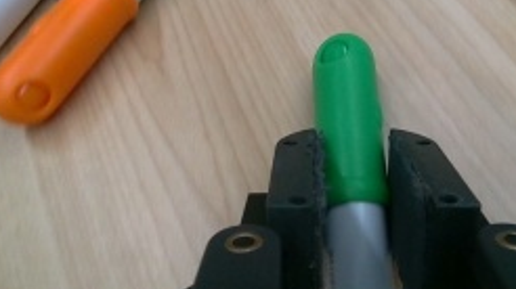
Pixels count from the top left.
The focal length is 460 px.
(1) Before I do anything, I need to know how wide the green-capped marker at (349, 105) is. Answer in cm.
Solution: ~1.5 cm.
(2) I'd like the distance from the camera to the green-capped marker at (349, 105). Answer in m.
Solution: ~0.097 m.
